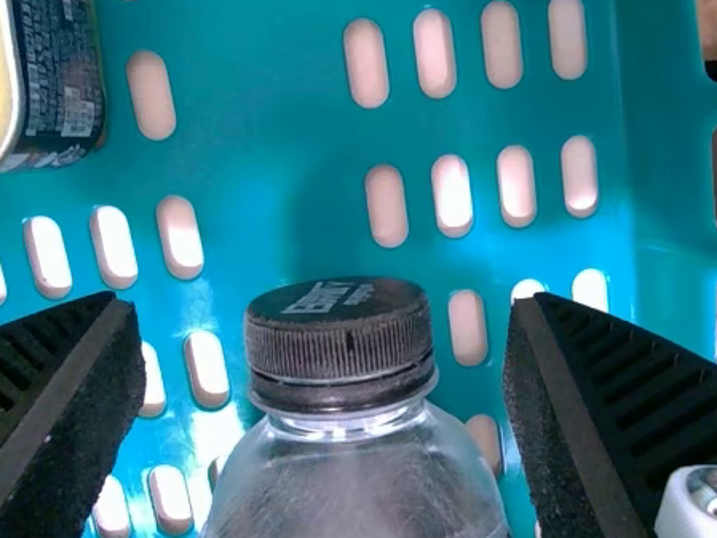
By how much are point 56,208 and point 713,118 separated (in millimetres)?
162

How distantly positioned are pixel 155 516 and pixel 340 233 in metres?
0.100

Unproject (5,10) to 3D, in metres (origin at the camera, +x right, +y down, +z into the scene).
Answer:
(-0.062, -0.046, 0.109)

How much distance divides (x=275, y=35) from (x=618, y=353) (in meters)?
0.113

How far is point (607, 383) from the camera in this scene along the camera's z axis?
93 millimetres

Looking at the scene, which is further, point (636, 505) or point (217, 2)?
point (217, 2)

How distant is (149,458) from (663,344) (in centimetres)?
14.2

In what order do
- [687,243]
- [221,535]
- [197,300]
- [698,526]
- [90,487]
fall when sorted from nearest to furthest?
1. [698,526]
2. [90,487]
3. [221,535]
4. [687,243]
5. [197,300]

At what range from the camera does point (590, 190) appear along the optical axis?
0.170 m

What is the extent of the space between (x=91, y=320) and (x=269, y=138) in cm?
7.4

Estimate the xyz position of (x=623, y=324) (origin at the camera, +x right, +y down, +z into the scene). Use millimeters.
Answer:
(46, 10, 108)

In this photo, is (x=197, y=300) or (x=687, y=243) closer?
(x=687, y=243)

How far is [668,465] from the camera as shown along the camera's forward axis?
0.250 ft

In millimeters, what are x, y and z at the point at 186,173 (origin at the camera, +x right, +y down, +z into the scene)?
(-46, -25, 165)

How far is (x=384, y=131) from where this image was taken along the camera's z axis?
6.48 inches

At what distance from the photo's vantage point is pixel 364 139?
0.541ft

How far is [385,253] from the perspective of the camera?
17.1cm

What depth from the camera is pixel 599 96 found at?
0.165m

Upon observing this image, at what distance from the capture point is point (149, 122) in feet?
0.530

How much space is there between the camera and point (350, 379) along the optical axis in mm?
118

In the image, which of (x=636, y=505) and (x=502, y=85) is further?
(x=502, y=85)

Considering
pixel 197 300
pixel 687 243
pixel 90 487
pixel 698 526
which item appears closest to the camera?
pixel 698 526

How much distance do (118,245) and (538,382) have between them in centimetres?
11.9
